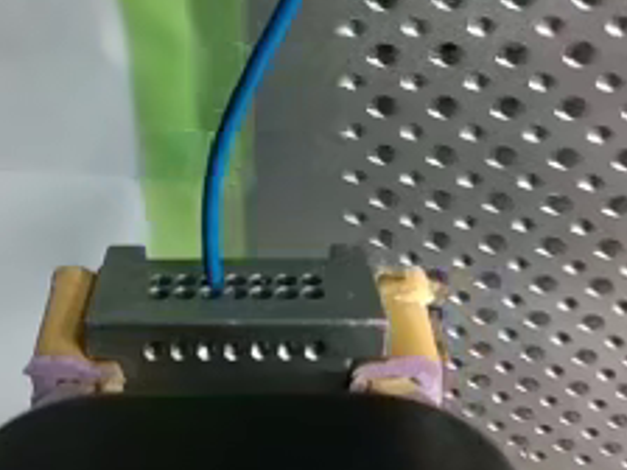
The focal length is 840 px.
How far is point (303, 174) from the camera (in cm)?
32.0
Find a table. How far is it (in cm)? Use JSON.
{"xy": [611, 99], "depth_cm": 27.8}
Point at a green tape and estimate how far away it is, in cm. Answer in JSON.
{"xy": [172, 29], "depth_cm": 29.1}
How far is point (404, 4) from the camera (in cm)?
27.0
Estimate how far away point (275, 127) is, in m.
0.309
